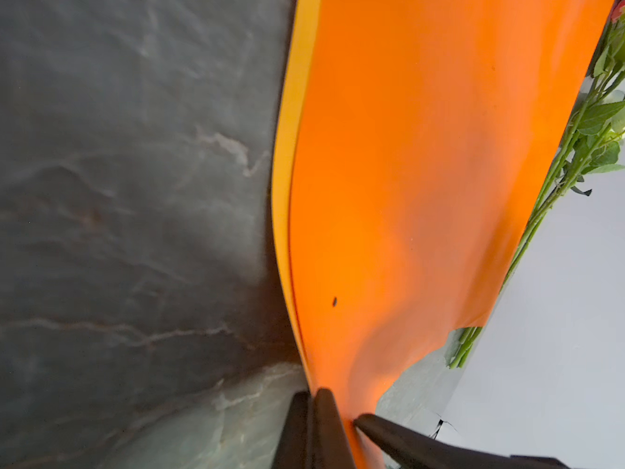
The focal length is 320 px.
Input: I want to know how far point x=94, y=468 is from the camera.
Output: 7.0 cm.
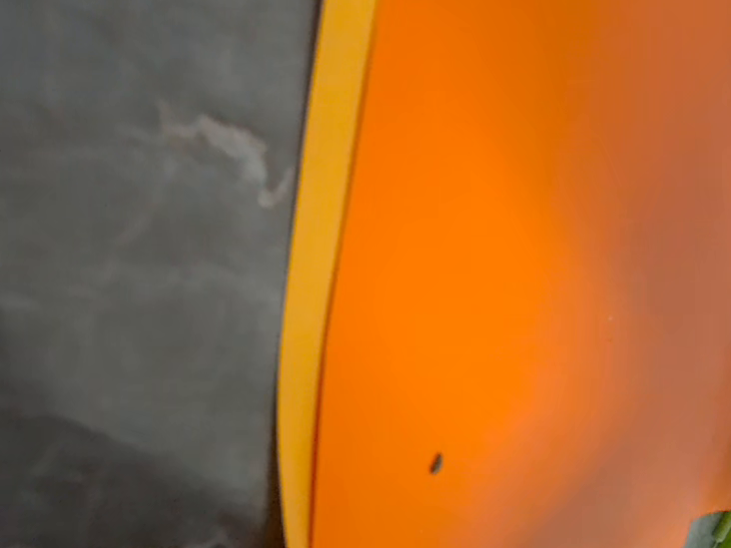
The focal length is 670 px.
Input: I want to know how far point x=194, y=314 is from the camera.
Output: 6.4 cm.
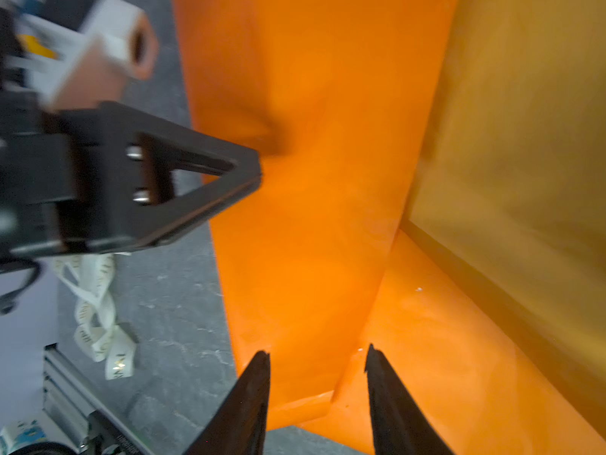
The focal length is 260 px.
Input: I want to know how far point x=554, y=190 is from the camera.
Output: 11.5 cm.
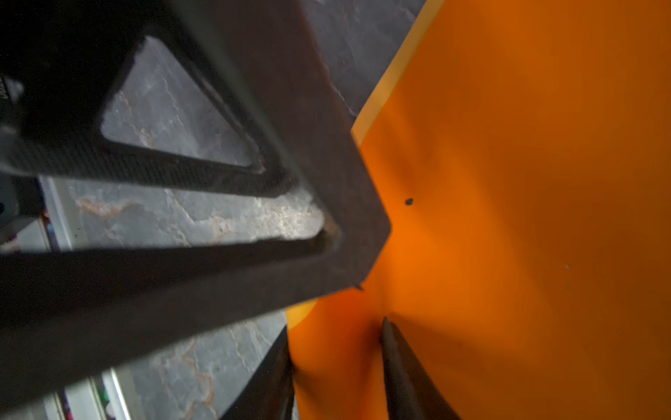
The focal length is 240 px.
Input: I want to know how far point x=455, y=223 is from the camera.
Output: 9.0 cm.
